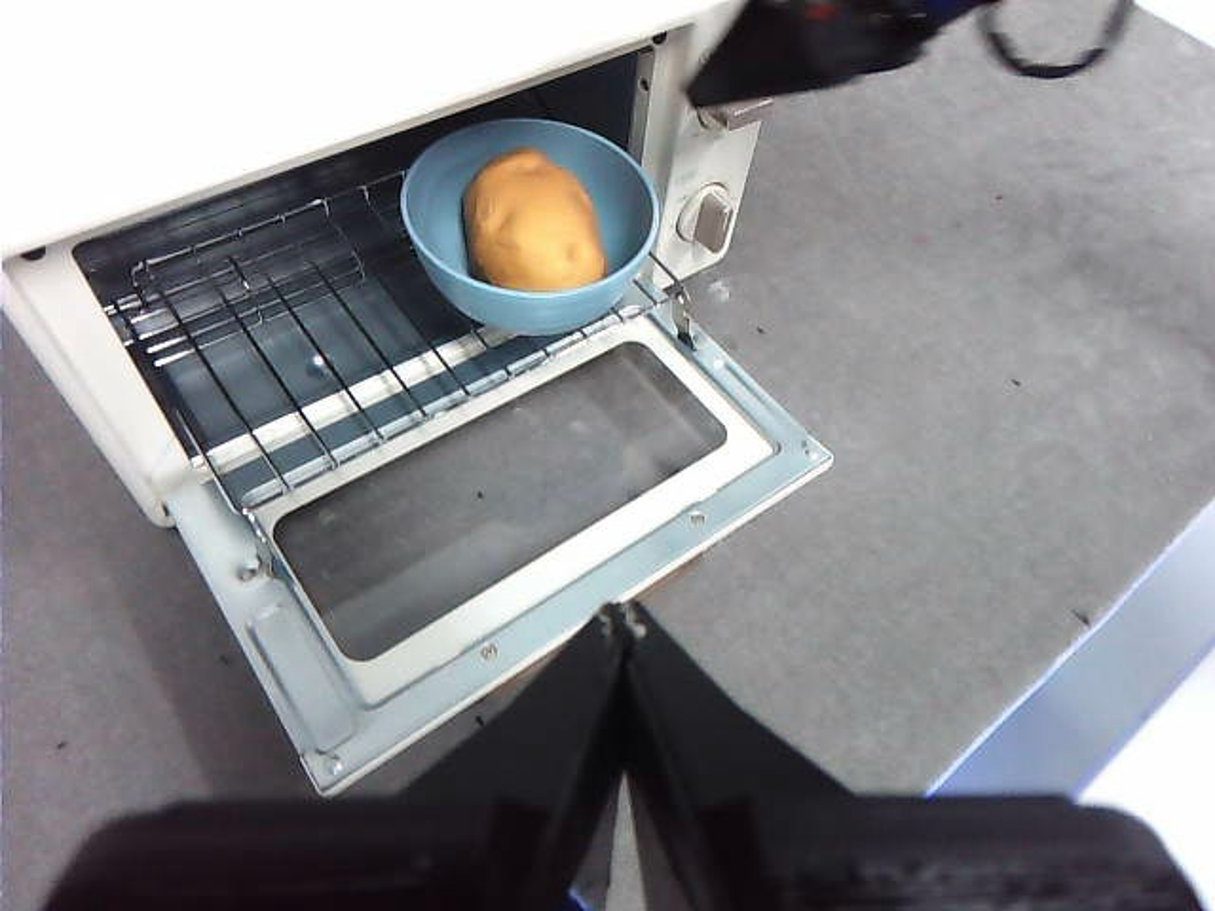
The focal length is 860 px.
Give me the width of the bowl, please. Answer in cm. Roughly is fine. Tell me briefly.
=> Roughly 12 cm.
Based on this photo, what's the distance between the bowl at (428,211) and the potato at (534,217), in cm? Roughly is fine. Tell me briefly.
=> Estimated: 6 cm.
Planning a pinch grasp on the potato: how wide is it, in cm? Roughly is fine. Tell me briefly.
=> Something like 6 cm.
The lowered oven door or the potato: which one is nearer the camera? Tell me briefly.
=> Closer: the potato
